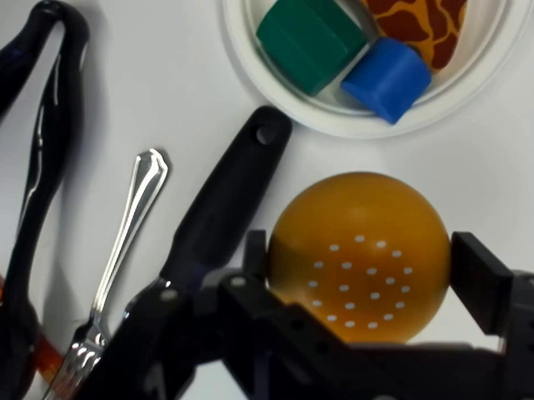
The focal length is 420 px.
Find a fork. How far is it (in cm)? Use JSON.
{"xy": [132, 212], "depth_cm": 26.1}
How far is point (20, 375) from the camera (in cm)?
27.3
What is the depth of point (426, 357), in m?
0.09
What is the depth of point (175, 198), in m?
0.26
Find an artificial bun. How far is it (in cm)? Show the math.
Pixel: (359, 220)
Edge pixels: (288, 205), (440, 305)
Size in pixels = √((440 - 288)² + (305 - 205)²) = 182 px
True size ≈ 7.0 cm
Depth = focal length × true size / size in pixels = 420 × 7.0 / 182 = 16.2 cm
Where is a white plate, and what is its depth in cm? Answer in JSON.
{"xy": [367, 129], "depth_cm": 21.5}
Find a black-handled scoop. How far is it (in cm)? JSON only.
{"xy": [231, 192], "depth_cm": 21.9}
